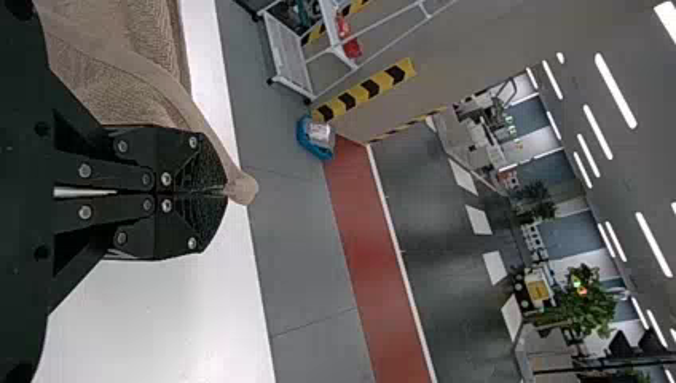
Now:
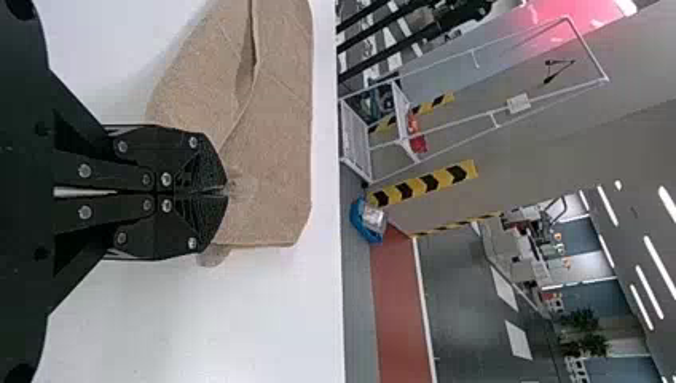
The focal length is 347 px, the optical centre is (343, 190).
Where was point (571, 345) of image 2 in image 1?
[525, 215]
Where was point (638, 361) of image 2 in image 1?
[580, 216]
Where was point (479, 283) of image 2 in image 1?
[437, 176]
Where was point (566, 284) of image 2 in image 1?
[520, 162]
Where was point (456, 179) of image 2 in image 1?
[396, 80]
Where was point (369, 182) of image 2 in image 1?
[310, 98]
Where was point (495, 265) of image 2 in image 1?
[452, 157]
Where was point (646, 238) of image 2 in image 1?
[586, 107]
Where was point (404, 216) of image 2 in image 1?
[351, 126]
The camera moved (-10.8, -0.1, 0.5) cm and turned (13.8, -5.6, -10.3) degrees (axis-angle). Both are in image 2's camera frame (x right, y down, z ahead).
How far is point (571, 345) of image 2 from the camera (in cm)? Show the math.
In image 1: (525, 215)
Lens distortion: small
With the camera's turn undone = (525, 215) rotated by (-13.8, 5.6, 10.3) degrees = (567, 347)
Disparity in x = 567 - 571 = -4 px, too small to triangulate
Depth ≈ 1195.0 cm
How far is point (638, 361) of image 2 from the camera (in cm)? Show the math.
In image 1: (580, 216)
Lens distortion: small
With the camera's turn undone = (580, 216) rotated by (-13.8, 5.6, 10.3) degrees = (634, 362)
Disparity in x = 634 - 638 = -4 px, too small to triangulate
Depth ≈ 1102.6 cm
